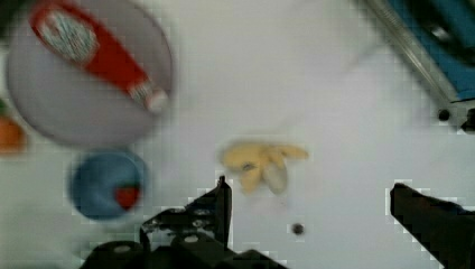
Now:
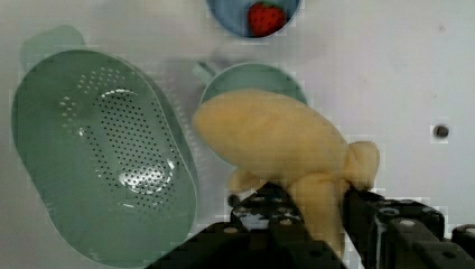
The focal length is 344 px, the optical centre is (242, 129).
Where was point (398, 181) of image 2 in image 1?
out of view
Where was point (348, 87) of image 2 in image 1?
out of view
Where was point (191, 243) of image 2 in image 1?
on the gripper
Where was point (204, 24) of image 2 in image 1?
out of view
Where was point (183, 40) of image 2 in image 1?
out of view
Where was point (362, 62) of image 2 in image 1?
out of view
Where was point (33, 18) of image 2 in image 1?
out of view
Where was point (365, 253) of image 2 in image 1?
on the gripper
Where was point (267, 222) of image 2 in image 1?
on the gripper
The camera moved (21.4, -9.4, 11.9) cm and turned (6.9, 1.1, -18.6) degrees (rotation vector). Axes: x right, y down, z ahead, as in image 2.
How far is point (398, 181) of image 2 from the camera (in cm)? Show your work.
Same point in image 1: out of view, so can't triangulate
Depth ~ 44.8 cm
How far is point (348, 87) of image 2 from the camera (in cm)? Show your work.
Same point in image 1: out of view, so can't triangulate
Depth ~ 46.0 cm
